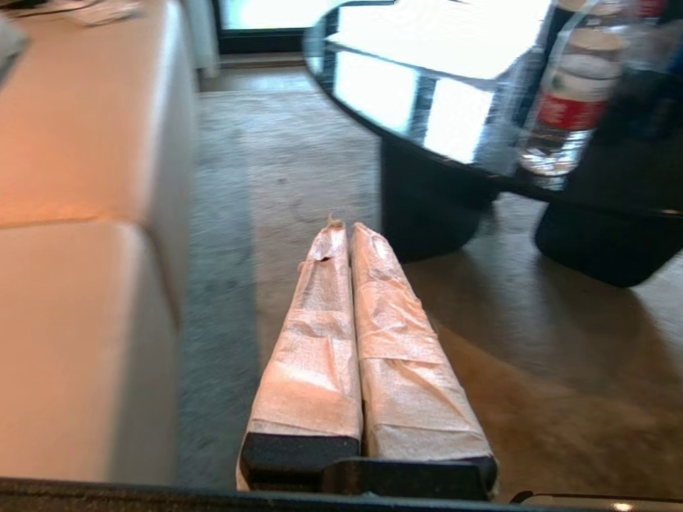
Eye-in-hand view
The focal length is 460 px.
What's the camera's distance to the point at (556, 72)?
19.7 in
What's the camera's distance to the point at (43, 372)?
13.0 in
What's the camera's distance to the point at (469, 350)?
35.6 in
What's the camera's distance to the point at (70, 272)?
16.2 in
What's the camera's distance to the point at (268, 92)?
65.4 in
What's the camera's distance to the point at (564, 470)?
29.7 in
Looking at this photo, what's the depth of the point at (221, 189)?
48.1 in
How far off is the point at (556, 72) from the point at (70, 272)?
20.6 in
